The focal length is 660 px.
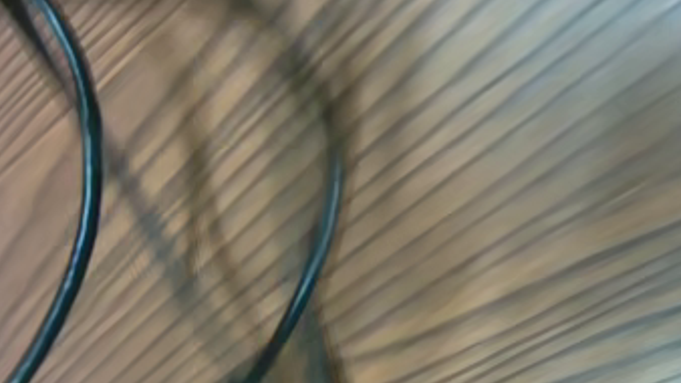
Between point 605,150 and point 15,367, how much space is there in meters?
0.252

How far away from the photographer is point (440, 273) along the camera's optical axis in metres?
0.197

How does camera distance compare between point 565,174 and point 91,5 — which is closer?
point 565,174

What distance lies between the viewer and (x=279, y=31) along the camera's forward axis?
209 mm

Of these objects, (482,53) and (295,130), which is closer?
(482,53)

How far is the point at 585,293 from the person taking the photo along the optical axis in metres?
0.177

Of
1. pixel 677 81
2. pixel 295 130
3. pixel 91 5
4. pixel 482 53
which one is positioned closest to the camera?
pixel 677 81

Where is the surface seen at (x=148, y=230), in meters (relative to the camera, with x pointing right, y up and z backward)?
(-0.067, -0.015, -0.245)

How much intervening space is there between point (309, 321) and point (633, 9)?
0.450 ft

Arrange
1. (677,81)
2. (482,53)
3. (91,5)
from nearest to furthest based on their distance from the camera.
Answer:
(677,81), (482,53), (91,5)

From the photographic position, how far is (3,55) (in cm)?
26.1

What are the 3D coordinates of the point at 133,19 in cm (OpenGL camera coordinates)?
(-6.6, 5.5, -23.2)

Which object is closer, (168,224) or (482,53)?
(482,53)

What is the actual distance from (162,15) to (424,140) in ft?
0.316

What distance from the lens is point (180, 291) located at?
0.243 meters

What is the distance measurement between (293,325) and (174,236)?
0.174 ft

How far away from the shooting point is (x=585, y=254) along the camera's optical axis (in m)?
0.176

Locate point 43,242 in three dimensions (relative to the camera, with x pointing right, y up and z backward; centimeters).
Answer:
(-11.1, -2.1, -26.9)

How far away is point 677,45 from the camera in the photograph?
0.518 ft

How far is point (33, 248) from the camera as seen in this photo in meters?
0.272

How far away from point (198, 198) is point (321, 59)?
0.216ft

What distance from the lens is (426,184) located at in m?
0.194
